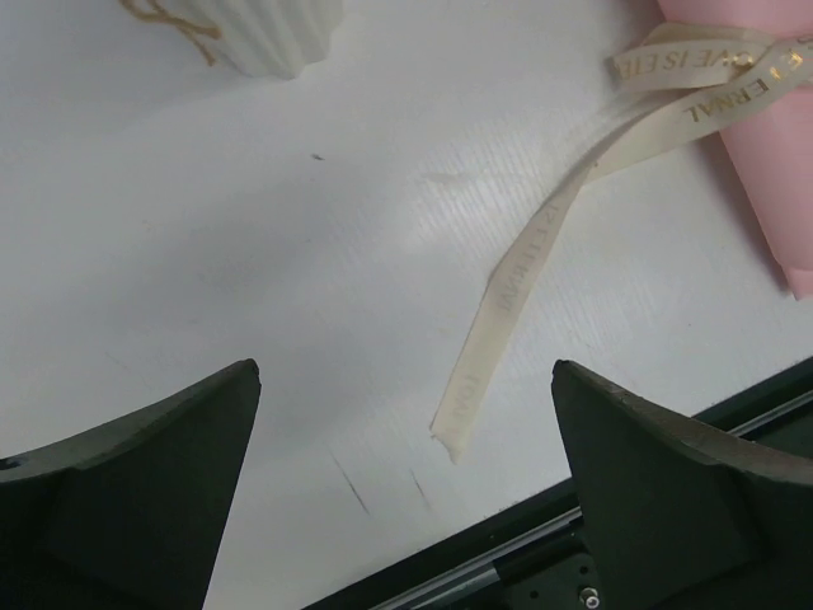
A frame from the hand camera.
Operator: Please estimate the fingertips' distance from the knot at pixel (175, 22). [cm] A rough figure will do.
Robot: Roughly 17 cm.
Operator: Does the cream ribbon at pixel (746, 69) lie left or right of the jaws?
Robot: Right, I think.
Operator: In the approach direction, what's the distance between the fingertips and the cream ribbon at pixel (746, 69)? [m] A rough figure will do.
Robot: 0.18 m along the approach axis.
